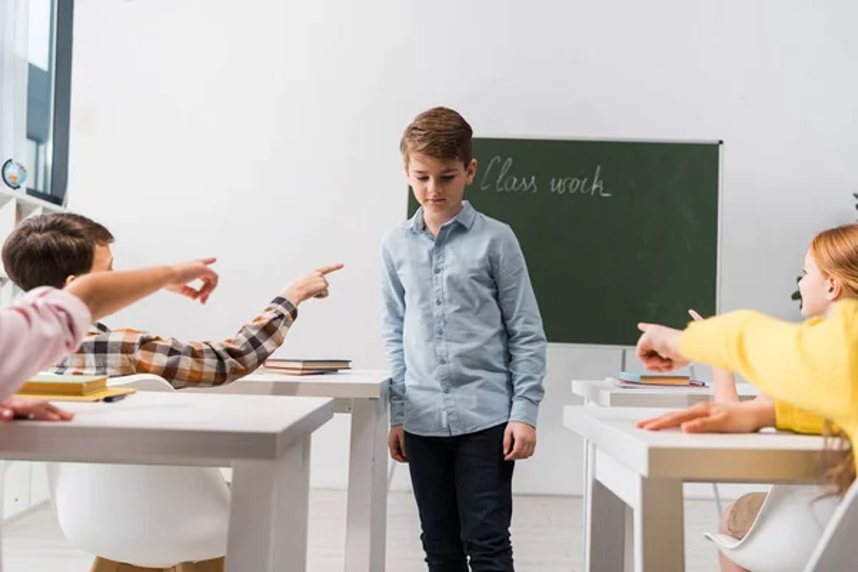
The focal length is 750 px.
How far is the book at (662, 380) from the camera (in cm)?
230.3
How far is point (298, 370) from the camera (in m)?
2.12
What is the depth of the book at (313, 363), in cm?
214.1
